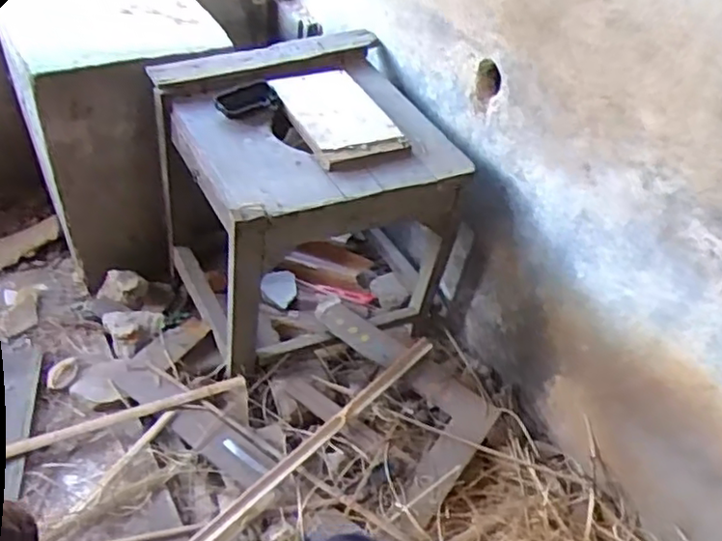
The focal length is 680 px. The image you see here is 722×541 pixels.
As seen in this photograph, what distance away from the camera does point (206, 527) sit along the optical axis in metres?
1.04

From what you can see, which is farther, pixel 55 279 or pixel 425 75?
pixel 55 279

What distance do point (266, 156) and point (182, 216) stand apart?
0.34 meters

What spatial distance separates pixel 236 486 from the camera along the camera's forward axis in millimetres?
1105

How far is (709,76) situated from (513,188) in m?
0.39

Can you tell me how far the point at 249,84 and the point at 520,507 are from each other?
84.9 centimetres

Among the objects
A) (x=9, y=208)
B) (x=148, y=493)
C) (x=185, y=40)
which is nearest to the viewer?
(x=148, y=493)

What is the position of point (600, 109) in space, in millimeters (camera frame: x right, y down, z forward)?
(332, -222, 933)

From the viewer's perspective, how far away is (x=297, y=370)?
1.26m

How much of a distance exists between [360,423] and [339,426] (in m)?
0.04

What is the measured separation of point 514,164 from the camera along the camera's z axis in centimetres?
112.4

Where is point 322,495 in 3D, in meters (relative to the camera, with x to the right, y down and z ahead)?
(-0.063, 0.370, 1.112)

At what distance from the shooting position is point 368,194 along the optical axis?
3.511 ft

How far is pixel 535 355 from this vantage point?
121.9cm

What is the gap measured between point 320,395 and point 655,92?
73.3cm

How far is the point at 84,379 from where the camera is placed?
3.972 ft

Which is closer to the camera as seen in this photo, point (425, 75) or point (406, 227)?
point (425, 75)

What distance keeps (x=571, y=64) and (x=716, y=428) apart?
54.4cm

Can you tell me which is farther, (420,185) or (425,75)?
(425,75)

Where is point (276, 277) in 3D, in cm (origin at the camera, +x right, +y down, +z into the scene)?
(-18.3, 1.6, 146.5)

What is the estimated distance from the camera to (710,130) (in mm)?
808

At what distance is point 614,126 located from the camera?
920 mm

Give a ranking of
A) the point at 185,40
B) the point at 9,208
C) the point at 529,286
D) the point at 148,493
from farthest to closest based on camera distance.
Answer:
the point at 9,208
the point at 185,40
the point at 529,286
the point at 148,493
